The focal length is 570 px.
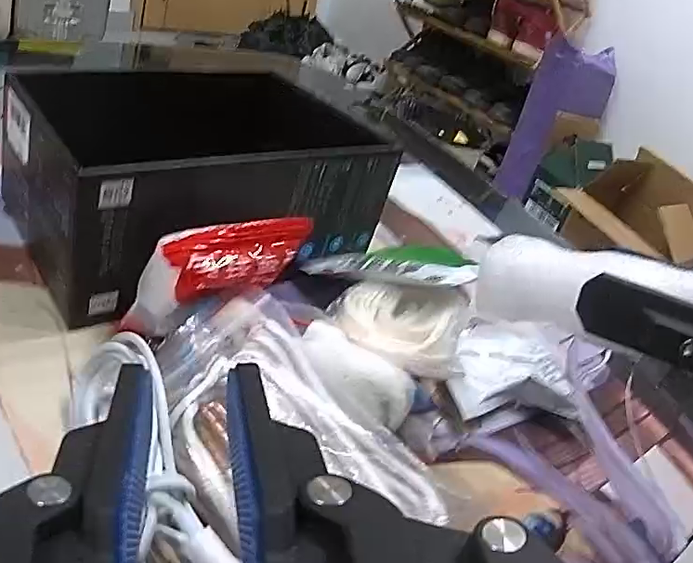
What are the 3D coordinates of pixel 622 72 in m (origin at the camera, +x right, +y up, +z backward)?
(0.885, 0.590, -1.526)

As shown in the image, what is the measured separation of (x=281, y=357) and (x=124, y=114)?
0.175 meters

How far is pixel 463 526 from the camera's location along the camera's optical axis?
205 millimetres

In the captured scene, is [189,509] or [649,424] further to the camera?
[649,424]

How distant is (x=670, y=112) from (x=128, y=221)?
66.12 inches

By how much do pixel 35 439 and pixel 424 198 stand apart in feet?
1.143

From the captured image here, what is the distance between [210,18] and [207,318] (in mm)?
2617

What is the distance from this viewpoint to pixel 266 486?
8.5 cm

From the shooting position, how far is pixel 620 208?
1501 millimetres

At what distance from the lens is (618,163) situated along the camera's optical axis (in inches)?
53.89

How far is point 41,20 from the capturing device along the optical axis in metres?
1.604

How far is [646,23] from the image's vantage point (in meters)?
1.419

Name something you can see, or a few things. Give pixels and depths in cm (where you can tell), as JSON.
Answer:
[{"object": "red snack bag", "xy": [232, 255], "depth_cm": 20.3}, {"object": "cable", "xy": [157, 555]}, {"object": "green-and-white packet", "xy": [418, 266], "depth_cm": 28.4}]

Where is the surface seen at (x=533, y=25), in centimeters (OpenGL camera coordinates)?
(59.4, 72.0, -151.3)

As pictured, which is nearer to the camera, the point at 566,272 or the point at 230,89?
the point at 566,272

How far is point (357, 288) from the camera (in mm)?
269

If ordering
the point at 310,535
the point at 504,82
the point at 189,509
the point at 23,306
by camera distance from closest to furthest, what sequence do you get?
the point at 310,535
the point at 189,509
the point at 23,306
the point at 504,82

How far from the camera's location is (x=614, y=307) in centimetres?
16.4
